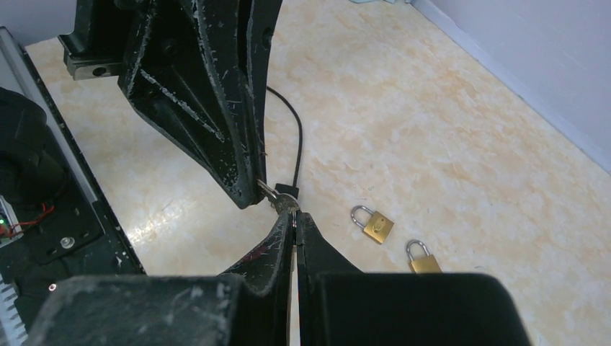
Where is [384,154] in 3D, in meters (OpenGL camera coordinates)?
(0.125, 0.033, -0.497)

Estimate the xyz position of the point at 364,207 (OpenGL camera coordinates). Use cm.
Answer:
(8.5, -4.6, -44.9)

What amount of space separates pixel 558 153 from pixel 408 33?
0.365 metres

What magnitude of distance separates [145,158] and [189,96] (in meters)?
0.338

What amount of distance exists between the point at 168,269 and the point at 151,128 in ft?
0.691

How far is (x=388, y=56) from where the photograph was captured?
1.981ft

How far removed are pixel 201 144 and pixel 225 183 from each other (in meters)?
0.023

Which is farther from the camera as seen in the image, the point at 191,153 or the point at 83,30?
the point at 191,153

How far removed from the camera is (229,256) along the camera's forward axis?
391 mm

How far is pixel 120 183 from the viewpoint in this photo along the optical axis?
0.414m

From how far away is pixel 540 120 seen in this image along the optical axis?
1.926 feet

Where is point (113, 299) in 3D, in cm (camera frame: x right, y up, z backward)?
(-2.0, -1.3, -3.2)

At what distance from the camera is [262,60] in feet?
0.460

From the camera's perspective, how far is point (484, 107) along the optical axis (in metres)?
0.582

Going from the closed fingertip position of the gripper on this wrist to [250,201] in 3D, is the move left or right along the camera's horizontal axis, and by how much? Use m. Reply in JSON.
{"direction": "left", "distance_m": 0.023}

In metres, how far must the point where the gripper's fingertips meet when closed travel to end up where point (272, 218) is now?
0.280

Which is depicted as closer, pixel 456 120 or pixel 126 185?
pixel 126 185

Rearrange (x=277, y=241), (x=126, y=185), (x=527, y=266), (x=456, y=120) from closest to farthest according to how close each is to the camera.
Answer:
(x=277, y=241), (x=126, y=185), (x=527, y=266), (x=456, y=120)

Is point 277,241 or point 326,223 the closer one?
point 277,241

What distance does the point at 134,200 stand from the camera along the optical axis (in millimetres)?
406

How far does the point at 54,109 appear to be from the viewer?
45.1 centimetres

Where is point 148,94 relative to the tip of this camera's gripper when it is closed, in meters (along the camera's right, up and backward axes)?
(-0.072, 0.060, -0.001)

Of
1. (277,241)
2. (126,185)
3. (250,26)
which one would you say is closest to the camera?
(277,241)

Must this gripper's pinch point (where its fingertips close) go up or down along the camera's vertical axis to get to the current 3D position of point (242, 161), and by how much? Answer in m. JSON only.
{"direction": "up", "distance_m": 0.027}

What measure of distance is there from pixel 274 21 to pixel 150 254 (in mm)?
342

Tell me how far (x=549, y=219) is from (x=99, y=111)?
713 mm

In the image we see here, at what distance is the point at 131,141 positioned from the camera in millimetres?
443
